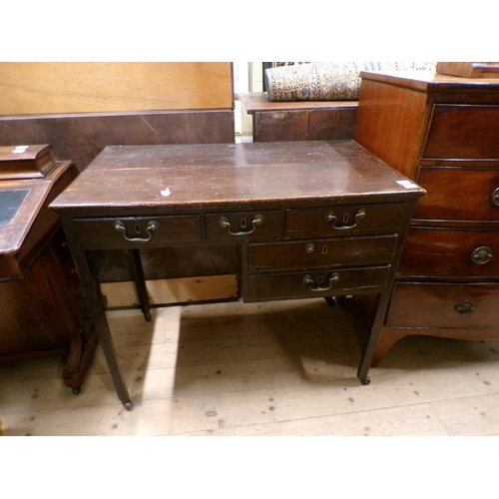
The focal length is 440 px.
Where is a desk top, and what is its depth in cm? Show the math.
Pixel: (231, 177)
Opposite edges: (54, 201), (416, 186)
Size in pixels = √((416 - 54)² + (201 - 186)²) = 362 px
Real size ≈ 94.9 cm
Depth = focal length · real size / size in pixels = 440 · 94.9 / 362 = 115.3 cm
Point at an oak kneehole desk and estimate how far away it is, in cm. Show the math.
Pixel: (249, 210)
Opposite edges: (54, 207), (407, 225)
Size in pixels = √((407 - 54)² + (225 - 207)²) = 353 px
Real size ≈ 90.0 cm
Depth = focal length · real size / size in pixels = 440 · 90.0 / 353 = 112.2 cm
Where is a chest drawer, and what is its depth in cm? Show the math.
Pixel: (321, 253)
Opposite edges: (249, 259), (394, 249)
Size in pixels = √((394 - 249)² + (259 - 249)²) = 145 px
Real size ≈ 38.1 cm
Depth = focal length · real size / size in pixels = 440 · 38.1 / 145 = 115.6 cm
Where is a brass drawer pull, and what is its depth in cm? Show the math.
Pixel: (135, 240)
Opposite edges: (115, 228), (155, 230)
Size in pixels = √((155 - 115)² + (230 - 228)²) = 40 px
Real size ≈ 9.5 cm
Depth = focal length · real size / size in pixels = 440 · 9.5 / 40 = 104.5 cm
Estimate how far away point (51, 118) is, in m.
1.417
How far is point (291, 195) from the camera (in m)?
1.057
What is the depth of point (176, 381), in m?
1.491
